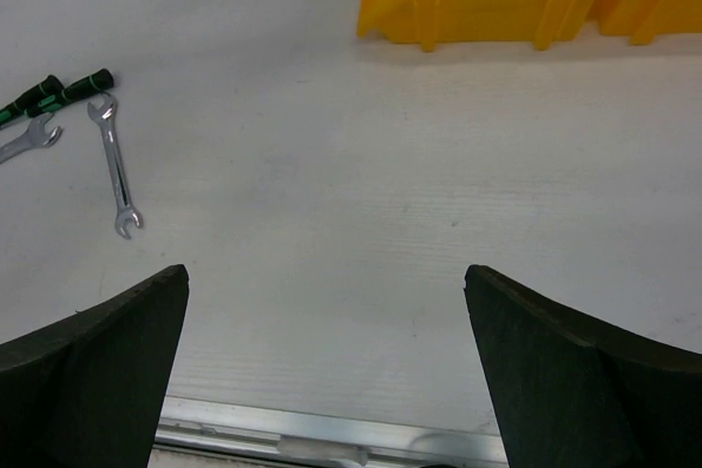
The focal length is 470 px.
**Question:** How big is the gap between the gripper tips and the green-handled screwdriver near [51, 97]? No need to be exact.
**Answer:** Around 42 cm.

**Question:** How far ahead of your fingertips is the metal rail near [325, 433], counting only the way the gripper faces? No need to be exact.
**Answer:** Around 2 cm.

